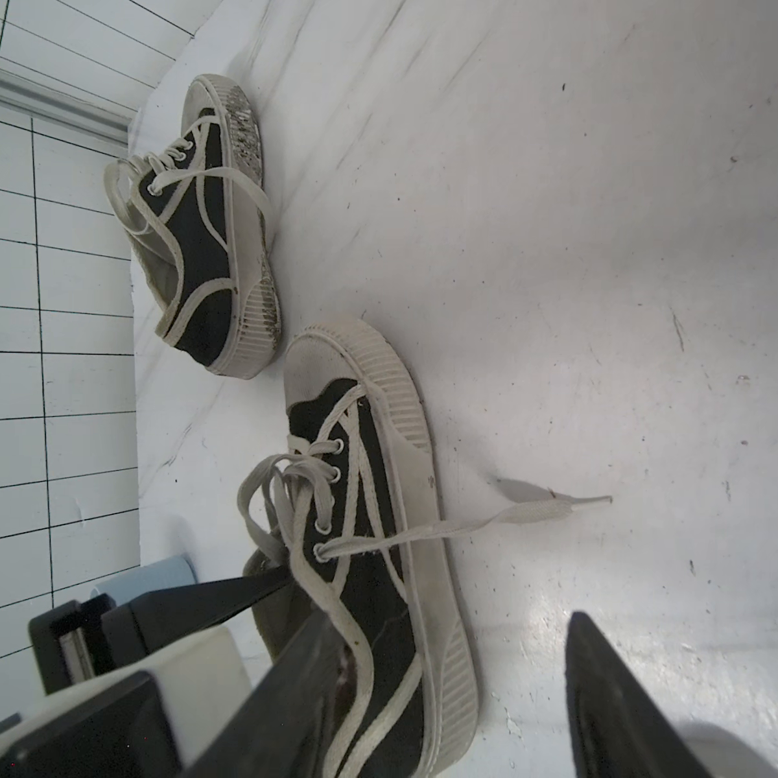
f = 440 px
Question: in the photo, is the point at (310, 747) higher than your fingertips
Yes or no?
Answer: no

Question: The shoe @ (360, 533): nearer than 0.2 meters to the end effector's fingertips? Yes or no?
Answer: yes

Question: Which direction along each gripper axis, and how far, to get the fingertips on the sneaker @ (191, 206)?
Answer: left by 0.194 meters, then up by 0.056 meters, then forward by 0.283 meters

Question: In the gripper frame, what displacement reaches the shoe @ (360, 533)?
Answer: left by 0.046 meters, then down by 0.072 meters, then forward by 0.104 meters

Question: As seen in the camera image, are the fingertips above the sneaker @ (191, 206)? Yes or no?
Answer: no

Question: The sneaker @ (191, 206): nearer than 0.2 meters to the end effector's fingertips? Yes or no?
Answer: no

